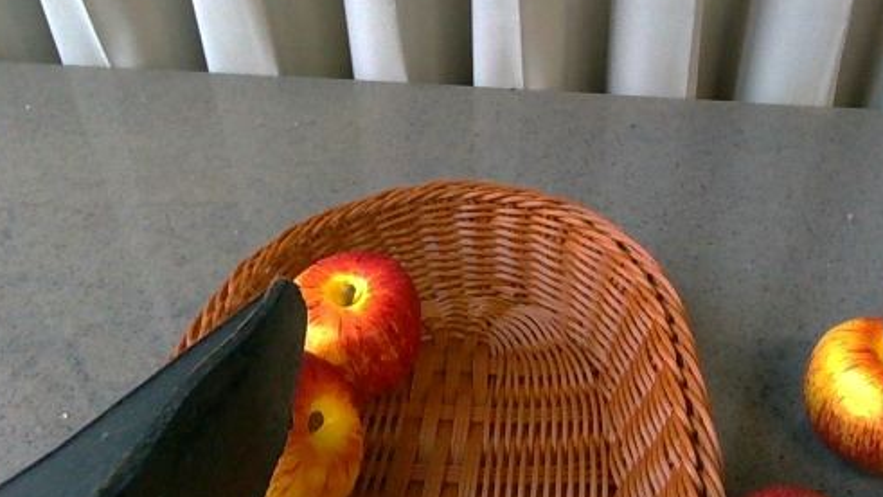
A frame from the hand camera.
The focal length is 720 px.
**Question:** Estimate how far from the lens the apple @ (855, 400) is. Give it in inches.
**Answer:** 12.8 in

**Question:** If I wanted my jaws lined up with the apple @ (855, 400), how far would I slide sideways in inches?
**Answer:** Right: 5.6 in

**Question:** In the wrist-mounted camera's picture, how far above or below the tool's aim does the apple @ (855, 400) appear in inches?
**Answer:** Down: 7.5 in

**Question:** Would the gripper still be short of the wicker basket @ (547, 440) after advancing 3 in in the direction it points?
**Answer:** Yes

